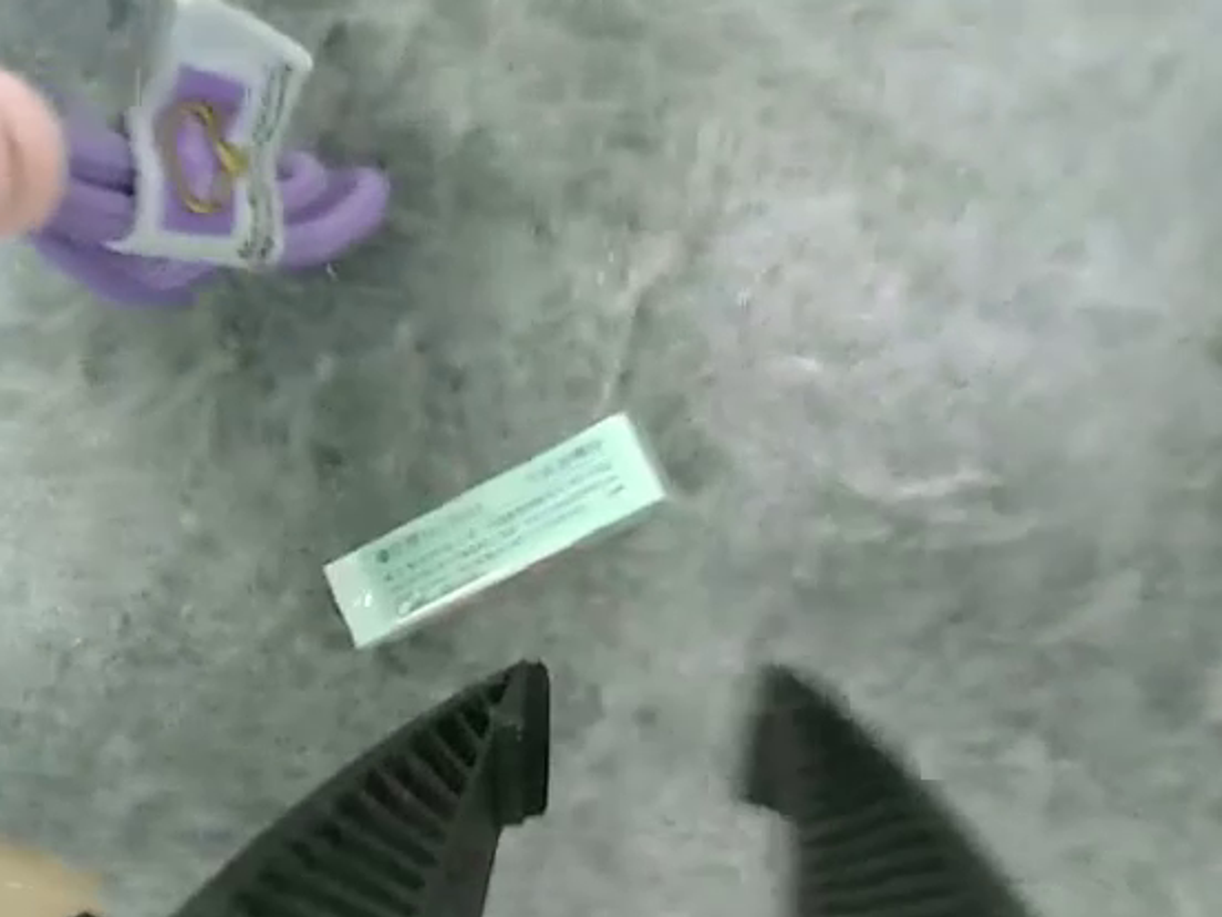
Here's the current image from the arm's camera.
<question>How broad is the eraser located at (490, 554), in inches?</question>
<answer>0.7 inches</answer>
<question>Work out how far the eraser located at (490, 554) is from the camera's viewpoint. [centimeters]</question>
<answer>17.7 centimeters</answer>
